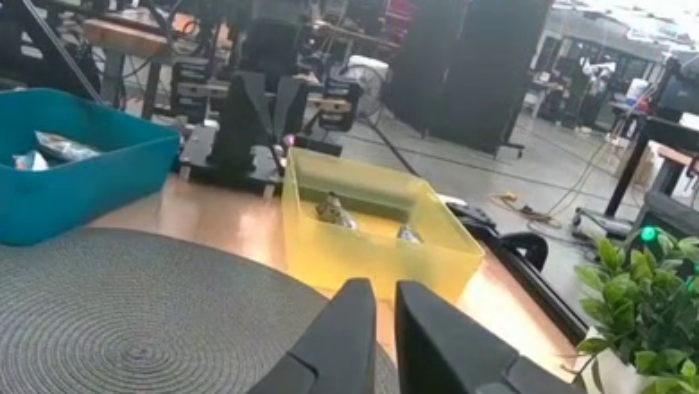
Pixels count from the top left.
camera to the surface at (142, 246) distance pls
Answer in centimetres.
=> Around 51.0 cm.
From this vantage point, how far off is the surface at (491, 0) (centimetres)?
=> Around 496.8 cm.
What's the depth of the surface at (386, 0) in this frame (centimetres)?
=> The depth is 481.3 cm.
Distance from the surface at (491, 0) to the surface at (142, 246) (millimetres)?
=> Approximately 4962 mm.
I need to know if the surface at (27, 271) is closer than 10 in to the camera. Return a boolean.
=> False
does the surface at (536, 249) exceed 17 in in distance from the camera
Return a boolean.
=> True
